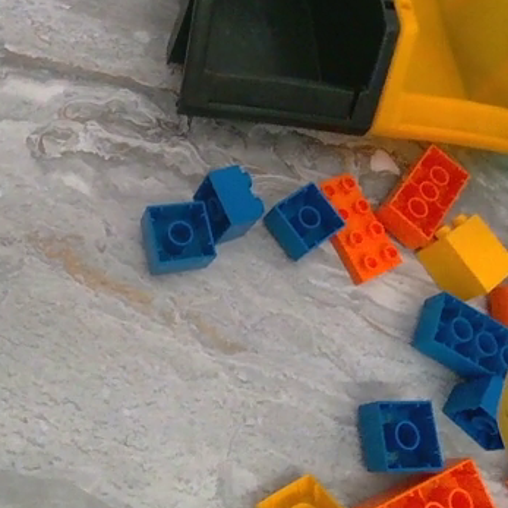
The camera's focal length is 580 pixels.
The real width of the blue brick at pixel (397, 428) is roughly 3.7cm.
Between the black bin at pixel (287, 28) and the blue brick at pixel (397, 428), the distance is 26.6cm.
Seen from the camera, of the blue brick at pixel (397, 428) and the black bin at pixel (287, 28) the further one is the black bin.
